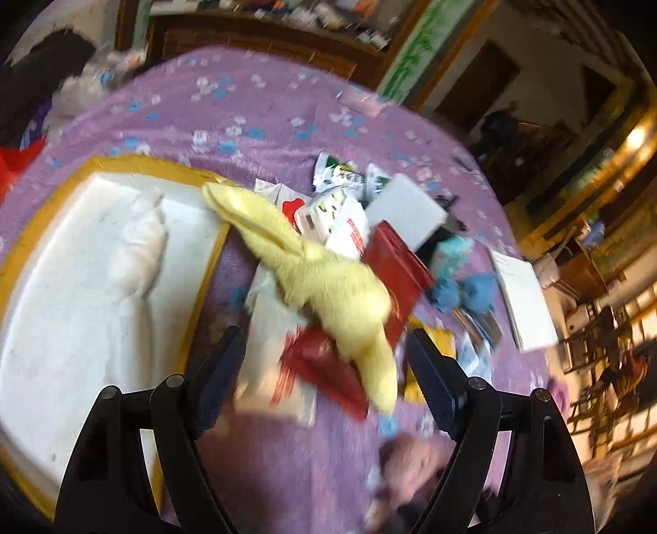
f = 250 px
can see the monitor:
No.
